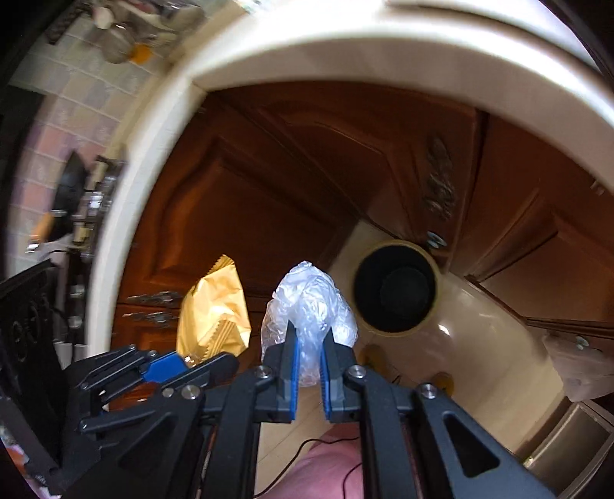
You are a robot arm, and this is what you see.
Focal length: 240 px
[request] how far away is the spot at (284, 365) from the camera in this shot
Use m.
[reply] About 0.083 metres from the camera.
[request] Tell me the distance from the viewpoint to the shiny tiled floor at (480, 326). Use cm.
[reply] That's 58.2 centimetres.
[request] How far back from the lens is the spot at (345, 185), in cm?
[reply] It's roughly 47.9 centimetres from the lens.
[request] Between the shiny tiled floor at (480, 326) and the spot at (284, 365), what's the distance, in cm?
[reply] Straight line: 76.7 centimetres.
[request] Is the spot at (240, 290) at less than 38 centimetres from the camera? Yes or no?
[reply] yes
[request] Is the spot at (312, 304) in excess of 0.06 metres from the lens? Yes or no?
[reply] yes
